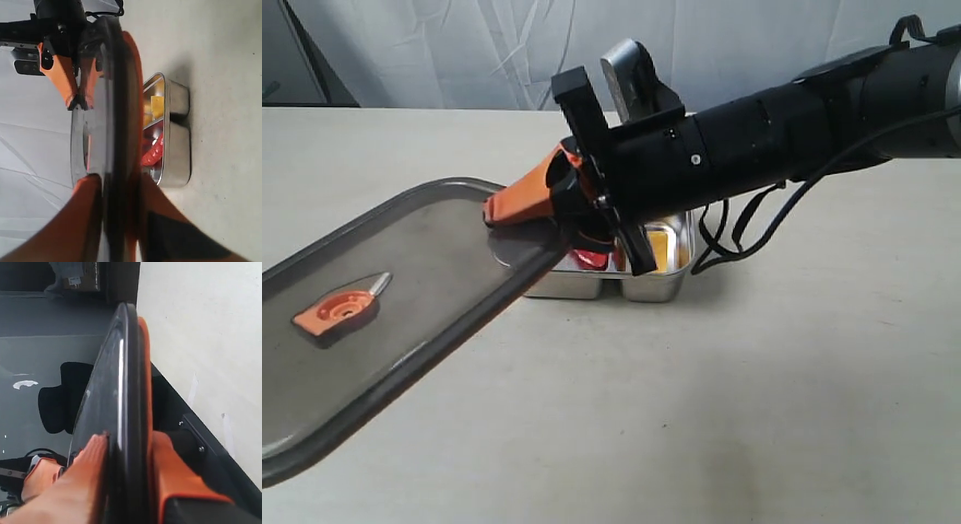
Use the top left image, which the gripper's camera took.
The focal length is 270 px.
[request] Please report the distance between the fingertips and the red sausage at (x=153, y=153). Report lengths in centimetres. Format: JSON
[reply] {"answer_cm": 41.7}
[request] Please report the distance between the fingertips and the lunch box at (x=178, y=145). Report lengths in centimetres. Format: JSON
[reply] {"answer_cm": 35.0}
